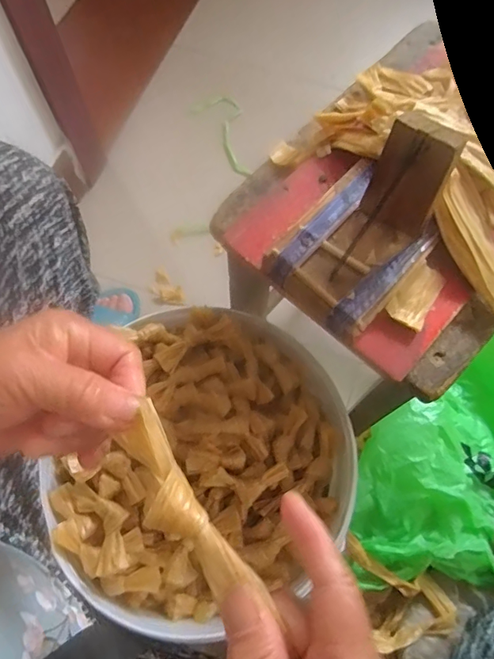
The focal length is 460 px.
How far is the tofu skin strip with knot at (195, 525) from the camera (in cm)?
21.1
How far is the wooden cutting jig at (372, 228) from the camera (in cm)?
30.3
